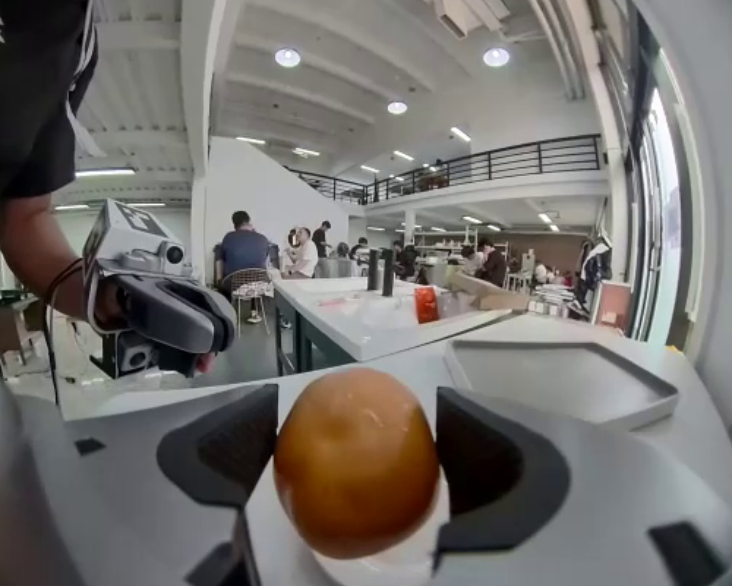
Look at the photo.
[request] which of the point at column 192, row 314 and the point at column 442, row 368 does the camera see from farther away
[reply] The point at column 442, row 368
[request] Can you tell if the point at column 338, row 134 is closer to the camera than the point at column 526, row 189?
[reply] No
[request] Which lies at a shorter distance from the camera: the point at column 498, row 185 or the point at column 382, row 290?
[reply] The point at column 382, row 290
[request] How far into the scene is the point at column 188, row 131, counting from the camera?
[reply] About 1.8 m
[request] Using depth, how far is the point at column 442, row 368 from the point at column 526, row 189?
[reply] About 5.6 m
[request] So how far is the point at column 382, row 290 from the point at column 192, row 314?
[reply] About 0.8 m
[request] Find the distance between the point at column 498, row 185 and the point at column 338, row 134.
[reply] About 5.0 m
